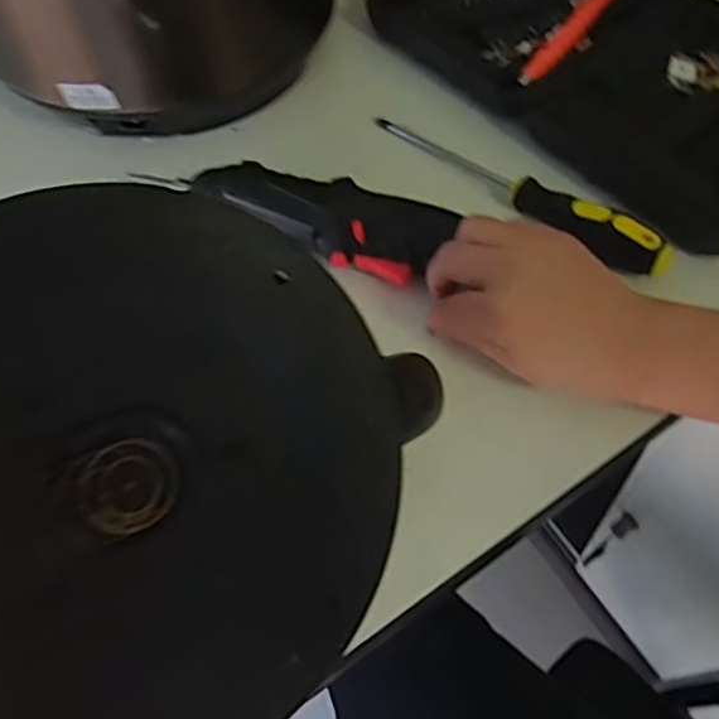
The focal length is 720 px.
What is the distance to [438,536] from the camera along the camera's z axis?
1.392ft

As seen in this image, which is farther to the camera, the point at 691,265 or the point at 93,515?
the point at 691,265

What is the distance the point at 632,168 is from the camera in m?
0.43

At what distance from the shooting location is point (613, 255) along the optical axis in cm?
41.7

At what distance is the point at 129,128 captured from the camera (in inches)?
19.82

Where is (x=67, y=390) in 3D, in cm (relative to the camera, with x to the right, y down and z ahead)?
(-7.3, 0.6, 19.2)

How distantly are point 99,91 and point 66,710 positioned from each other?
0.38 metres

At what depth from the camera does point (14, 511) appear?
187 mm

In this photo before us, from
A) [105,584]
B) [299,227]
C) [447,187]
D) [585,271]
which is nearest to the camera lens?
[105,584]

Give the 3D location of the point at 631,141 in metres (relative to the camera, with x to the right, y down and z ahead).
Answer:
(0.180, -0.144, 0.445)

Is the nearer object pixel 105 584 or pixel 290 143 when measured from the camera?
pixel 105 584

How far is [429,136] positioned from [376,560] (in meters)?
0.35

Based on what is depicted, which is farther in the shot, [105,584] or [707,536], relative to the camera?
[707,536]

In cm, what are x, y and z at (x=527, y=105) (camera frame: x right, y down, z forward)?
(11.9, -17.8, 47.4)

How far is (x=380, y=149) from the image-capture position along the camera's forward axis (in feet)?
1.61

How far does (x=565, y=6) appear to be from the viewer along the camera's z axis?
535 millimetres

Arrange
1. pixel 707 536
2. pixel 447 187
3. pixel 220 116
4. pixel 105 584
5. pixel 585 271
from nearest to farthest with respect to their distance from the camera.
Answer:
pixel 105 584
pixel 585 271
pixel 447 187
pixel 220 116
pixel 707 536

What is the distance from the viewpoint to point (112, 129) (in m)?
0.50

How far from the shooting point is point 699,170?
0.42 m

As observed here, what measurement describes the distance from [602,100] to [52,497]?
43.2 cm

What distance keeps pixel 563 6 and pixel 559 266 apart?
12.38 inches

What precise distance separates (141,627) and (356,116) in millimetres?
397
